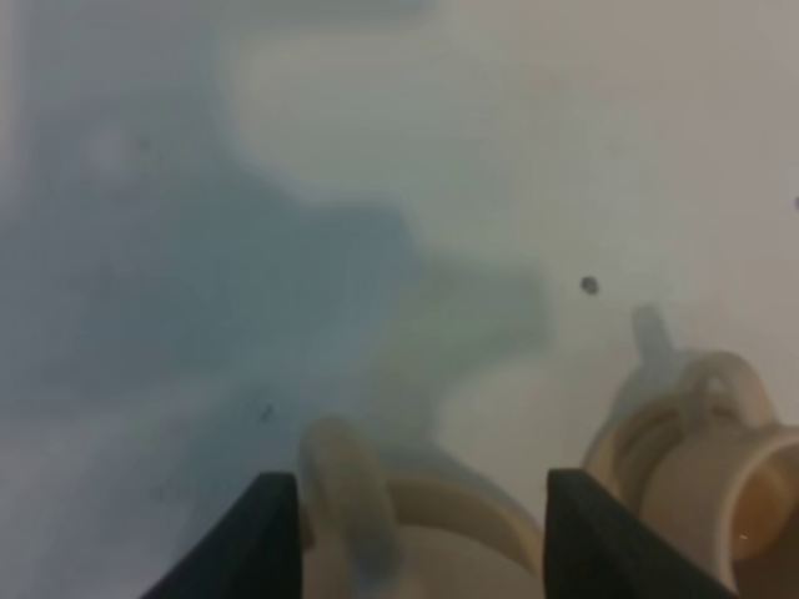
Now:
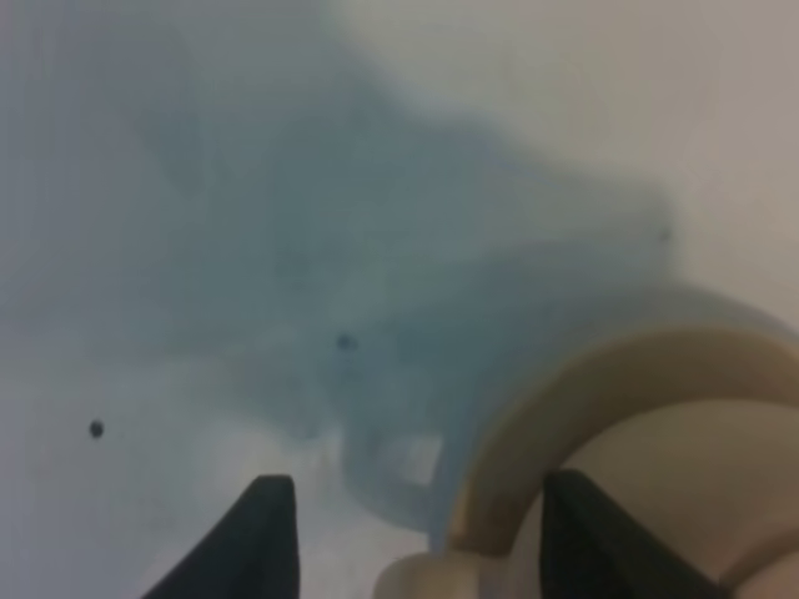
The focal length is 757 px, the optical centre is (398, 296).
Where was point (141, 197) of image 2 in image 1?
out of view
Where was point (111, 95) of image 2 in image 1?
out of view
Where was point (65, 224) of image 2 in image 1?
out of view
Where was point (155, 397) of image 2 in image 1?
out of view
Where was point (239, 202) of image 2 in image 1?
out of view
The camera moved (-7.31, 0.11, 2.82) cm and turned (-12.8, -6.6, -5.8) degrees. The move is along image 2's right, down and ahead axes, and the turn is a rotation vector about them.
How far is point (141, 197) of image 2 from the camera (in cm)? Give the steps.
In image 1: out of view, so can't triangulate
Depth ≈ 16.8 cm
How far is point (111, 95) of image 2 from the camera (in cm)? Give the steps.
In image 1: out of view, so can't triangulate
Depth ≈ 16.5 cm
